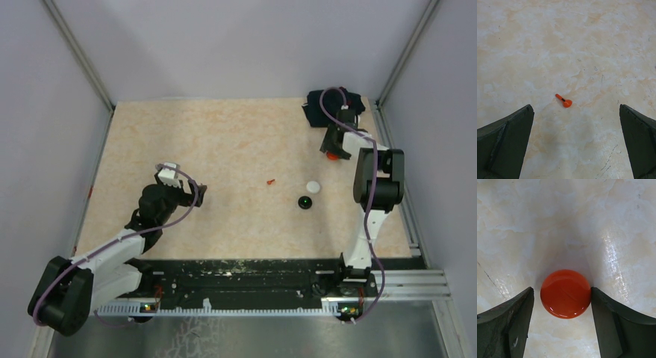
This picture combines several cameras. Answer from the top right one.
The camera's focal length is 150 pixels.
In this image, the tiny red stemmed plastic earbud located at x=563, y=101 sits on the gripper's left.
Measured along the approach axis, the fingertips are short of the tiny red stemmed plastic earbud located at x=563, y=101 by 6cm.
